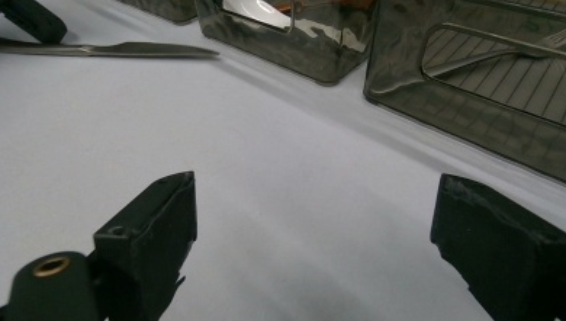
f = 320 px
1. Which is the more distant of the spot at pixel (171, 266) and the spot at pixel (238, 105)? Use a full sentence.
In this photo, of the spot at pixel (171, 266) and the spot at pixel (238, 105), the more distant one is the spot at pixel (238, 105).
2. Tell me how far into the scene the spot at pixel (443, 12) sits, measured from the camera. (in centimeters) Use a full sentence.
From the viewpoint of this photo, the spot at pixel (443, 12) is 15cm away.
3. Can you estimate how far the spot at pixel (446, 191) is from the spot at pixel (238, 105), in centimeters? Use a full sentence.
The Euclidean distance from the spot at pixel (238, 105) to the spot at pixel (446, 191) measures 16cm.
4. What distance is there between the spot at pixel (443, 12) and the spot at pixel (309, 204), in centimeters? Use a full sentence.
A string stretched from the spot at pixel (443, 12) to the spot at pixel (309, 204) would measure 11cm.
